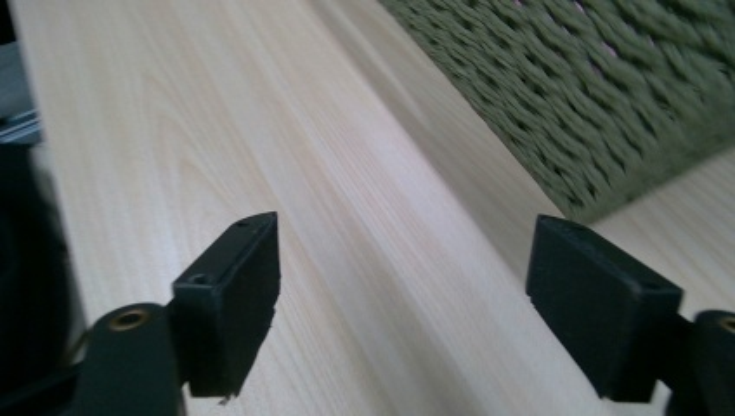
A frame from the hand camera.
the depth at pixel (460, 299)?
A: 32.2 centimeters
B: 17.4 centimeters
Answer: B
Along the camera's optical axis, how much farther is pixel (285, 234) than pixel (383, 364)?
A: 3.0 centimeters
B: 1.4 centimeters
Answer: A
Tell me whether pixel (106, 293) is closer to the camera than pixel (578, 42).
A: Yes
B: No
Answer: B
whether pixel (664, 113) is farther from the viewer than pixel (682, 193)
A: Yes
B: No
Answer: B
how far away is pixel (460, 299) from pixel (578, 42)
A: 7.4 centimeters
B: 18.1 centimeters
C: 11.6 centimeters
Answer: C
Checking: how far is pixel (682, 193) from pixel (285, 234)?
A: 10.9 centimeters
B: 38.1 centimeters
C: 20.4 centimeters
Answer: C
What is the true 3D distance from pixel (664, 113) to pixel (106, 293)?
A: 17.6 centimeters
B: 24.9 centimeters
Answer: B
